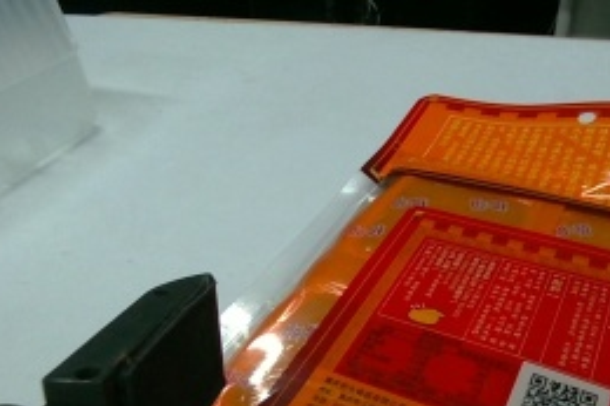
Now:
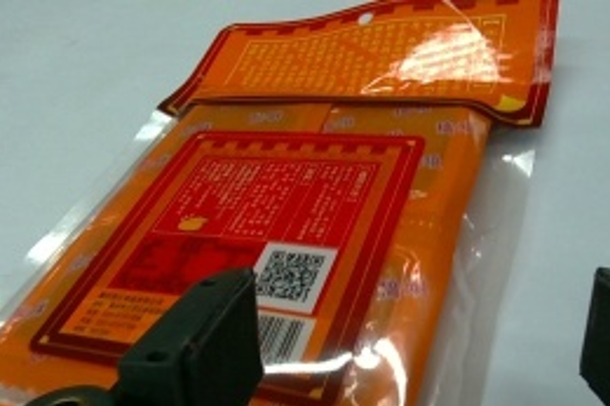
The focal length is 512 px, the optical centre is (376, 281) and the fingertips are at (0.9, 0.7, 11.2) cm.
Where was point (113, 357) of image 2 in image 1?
out of view
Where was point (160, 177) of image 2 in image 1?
[380, 250]
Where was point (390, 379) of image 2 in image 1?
out of view
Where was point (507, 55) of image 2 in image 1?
out of view
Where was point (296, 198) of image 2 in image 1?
[547, 311]
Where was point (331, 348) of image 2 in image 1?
out of view
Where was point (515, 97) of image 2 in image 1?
out of view
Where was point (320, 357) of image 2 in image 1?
out of view
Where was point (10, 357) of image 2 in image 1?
out of view
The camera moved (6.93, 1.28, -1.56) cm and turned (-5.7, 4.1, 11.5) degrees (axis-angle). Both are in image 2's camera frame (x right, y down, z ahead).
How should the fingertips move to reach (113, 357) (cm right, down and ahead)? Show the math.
In image 1: out of view, so can't triangulate
Depth: about 14.7 cm
Right of the camera = (x - centre x) * depth / focal length = (113 - 376) * 14.7 / 512 = -7.6 cm
Down from the camera = (y - centre y) * depth / focal length = (357 - 281) * 14.7 / 512 = 2.2 cm
From the fingertips = (right, down, depth) - fingertips = (-7.6, 2.2, 14.7) - (0.9, 0.7, 11.2) = (-8.5, 1.5, 3.5) cm
Would closing now pinch that exact spot? no
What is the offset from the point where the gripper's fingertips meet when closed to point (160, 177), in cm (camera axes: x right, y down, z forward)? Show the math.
In image 1: (380, 250)
Lens distortion: small
Without the rotation = (380, 250) rotated by (5.7, -4.1, -11.5) degrees = (332, 202)
Parallax in x = 332 - 160 = 172 px
Pixels from centre = 332 - 376 = -44 px
Depth = (focal length * move right - pixels from centre * move ahead) / parallax = (512 * 6.93 - (-44) * (-1.56)) / 172 = (3548.16 - 68.64) / 172 = 3479.52 / 172 = 20.2 cm
Right of the camera = (x - centre x) * depth / focal length = (160 - 376) * 20.2 / 512 = -8.5 cm
Down from the camera = (y - centre y) * depth / focal length = (177 - 281) * 20.2 / 512 = -4.1 cm
From the fingertips = (right, down, depth) - fingertips = (-8.5, -4.1, 20.2) - (0.9, 0.7, 11.2) = (-9.4, -4.8, 9.0) cm
Would closing now pinch that exact spot? no
